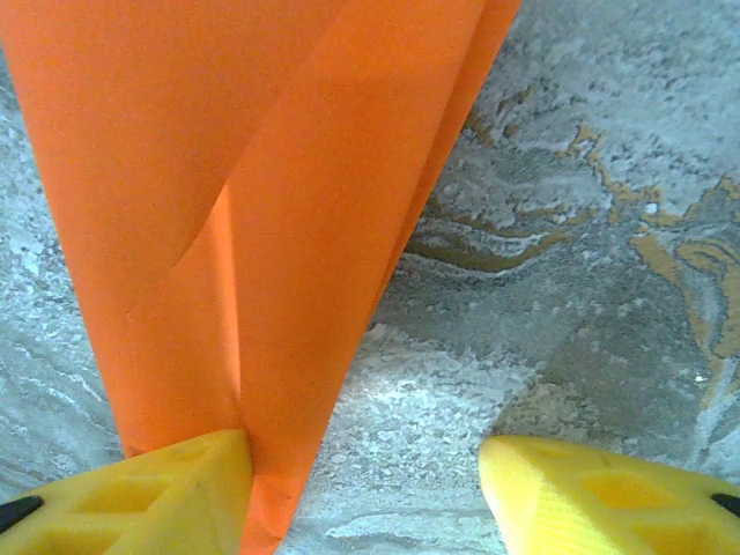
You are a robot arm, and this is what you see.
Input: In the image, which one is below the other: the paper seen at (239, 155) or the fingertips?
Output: The fingertips
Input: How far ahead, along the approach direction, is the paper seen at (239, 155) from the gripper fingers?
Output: 0.2 inches
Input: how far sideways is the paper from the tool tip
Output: 0.9 inches left
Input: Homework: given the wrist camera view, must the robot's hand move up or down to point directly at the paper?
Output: Up
